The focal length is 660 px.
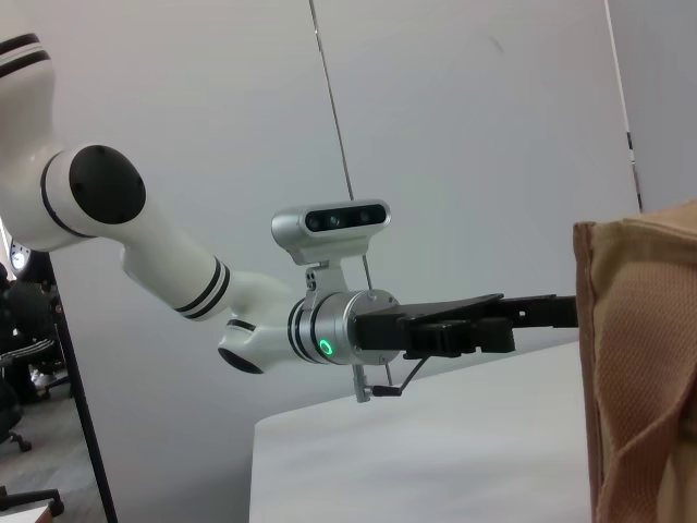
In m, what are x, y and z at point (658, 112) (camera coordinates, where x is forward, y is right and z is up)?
(0.896, 0.407, 0.202)

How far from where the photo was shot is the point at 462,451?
623 mm

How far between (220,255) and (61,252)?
197mm

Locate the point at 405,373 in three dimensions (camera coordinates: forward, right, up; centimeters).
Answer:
(91.2, 6.9, -15.3)

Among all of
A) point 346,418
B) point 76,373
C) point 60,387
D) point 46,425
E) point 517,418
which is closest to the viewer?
point 517,418

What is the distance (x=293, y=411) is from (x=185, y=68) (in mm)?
466

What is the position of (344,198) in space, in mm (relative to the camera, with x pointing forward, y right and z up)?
(894, -15, 87)

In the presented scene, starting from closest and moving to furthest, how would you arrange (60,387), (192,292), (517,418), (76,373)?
1. (192,292)
2. (517,418)
3. (76,373)
4. (60,387)

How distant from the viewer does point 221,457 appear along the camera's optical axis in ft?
2.914

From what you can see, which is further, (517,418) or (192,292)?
(517,418)

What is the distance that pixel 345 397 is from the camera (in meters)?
0.897

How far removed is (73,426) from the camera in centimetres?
377.2

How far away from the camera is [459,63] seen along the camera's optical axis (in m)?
0.906

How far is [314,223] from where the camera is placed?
0.531m

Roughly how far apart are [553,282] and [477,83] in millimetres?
301

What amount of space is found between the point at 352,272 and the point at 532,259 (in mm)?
259

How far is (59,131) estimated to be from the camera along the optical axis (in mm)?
828

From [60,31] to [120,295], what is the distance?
0.335m

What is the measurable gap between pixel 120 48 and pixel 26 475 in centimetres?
289.1

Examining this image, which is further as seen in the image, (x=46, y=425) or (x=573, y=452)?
(x=46, y=425)

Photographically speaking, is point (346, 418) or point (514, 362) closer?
point (346, 418)

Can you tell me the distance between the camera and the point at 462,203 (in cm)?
92.1

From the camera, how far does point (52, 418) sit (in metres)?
4.063
